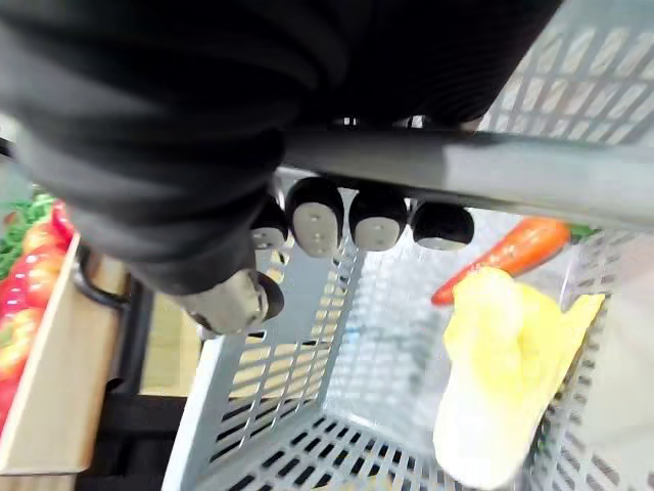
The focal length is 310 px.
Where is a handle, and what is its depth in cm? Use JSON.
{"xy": [512, 176], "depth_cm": 6.9}
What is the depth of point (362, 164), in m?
0.081
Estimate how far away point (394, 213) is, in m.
0.086
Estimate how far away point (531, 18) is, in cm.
5.1
